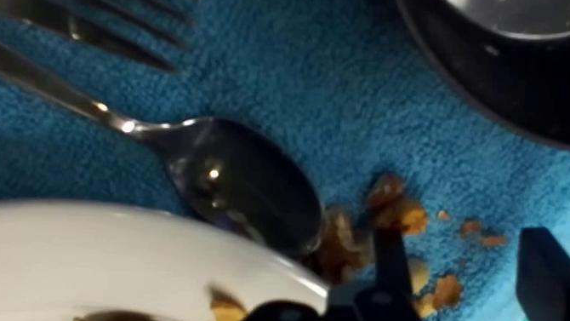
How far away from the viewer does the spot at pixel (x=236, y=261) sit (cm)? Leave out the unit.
16

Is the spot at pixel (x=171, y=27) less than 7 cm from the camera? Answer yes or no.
No

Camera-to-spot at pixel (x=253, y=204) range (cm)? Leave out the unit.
17

